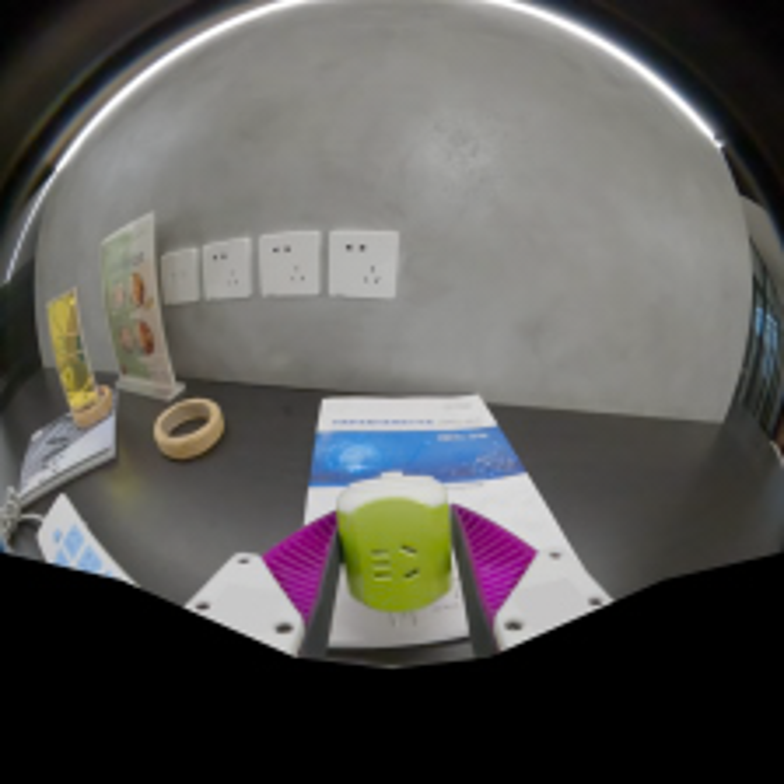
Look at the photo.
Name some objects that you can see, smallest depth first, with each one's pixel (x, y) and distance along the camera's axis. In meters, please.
- beige tape roll: [201, 442], 0.303 m
- blue and white booklet: [456, 442], 0.326 m
- white wall outlet: [362, 264], 0.359 m
- white wall outlet: [292, 260], 0.360 m
- white wall outlet: [225, 264], 0.365 m
- white wall outlet: [180, 271], 0.370 m

